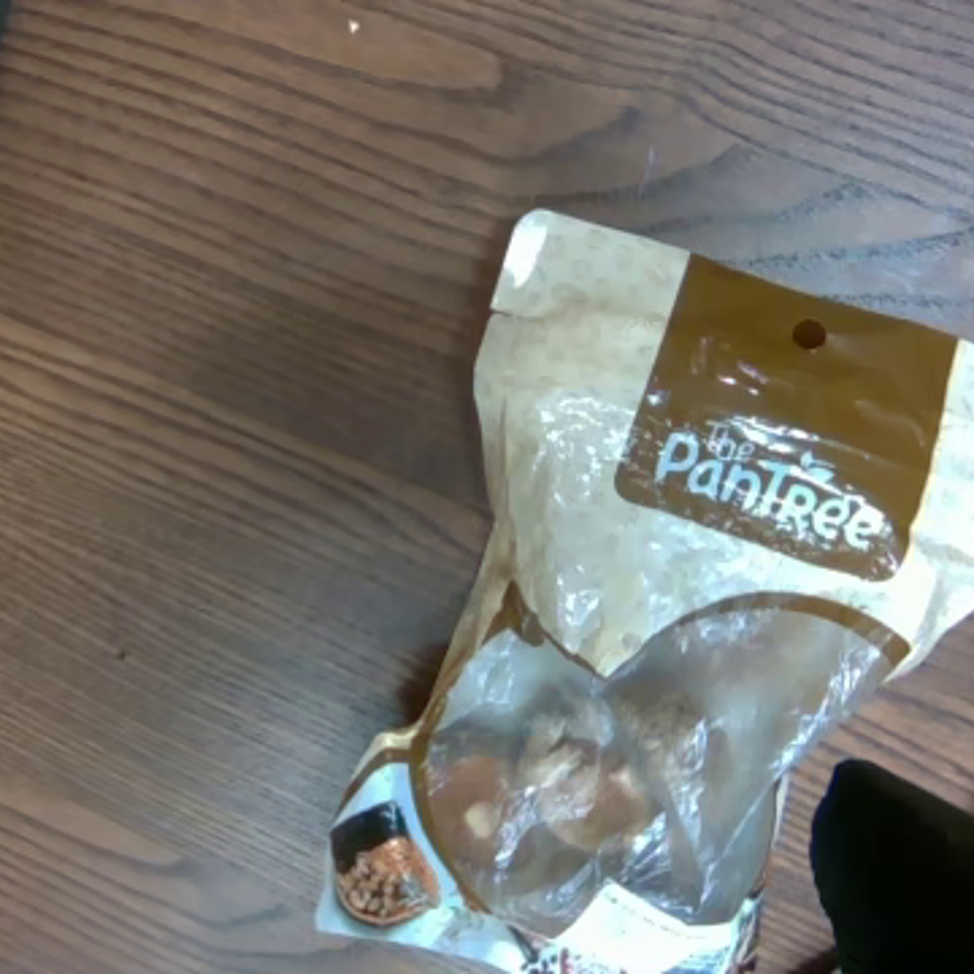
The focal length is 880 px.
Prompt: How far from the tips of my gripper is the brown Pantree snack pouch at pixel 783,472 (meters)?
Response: 0.156 meters

